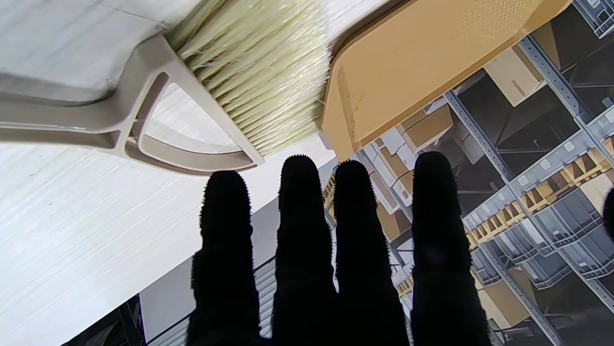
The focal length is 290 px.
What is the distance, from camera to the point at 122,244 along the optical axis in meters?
0.27

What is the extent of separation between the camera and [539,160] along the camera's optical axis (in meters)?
0.50

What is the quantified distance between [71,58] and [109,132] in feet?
0.14

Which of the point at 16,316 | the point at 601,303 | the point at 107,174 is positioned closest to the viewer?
the point at 107,174

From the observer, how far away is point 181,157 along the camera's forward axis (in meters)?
0.20

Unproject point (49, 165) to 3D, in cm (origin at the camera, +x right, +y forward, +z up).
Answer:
(-13.6, 15.7, 0.4)

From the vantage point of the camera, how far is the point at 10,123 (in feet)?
0.39

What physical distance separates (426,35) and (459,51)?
97 millimetres

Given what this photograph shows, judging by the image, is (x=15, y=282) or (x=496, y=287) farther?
(x=496, y=287)

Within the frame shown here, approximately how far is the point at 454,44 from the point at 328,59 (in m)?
0.17

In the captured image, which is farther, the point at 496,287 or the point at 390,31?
the point at 496,287

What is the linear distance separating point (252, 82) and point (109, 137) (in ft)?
0.26

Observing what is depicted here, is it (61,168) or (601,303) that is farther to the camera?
(601,303)

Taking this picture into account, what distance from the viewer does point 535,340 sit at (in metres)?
0.47

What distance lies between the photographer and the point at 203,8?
0.13 m

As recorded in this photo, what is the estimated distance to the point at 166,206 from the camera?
0.846 feet

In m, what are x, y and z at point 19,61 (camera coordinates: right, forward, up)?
(-0.106, 0.110, 0.041)

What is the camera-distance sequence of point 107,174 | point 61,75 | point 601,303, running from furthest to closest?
point 601,303
point 107,174
point 61,75

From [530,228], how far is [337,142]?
43.7 cm

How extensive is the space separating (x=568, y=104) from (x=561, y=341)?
1.328ft

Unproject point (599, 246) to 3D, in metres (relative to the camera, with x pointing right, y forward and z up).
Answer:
(0.490, 0.461, -0.124)

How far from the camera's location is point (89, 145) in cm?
14.2

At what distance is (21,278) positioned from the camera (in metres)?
0.23
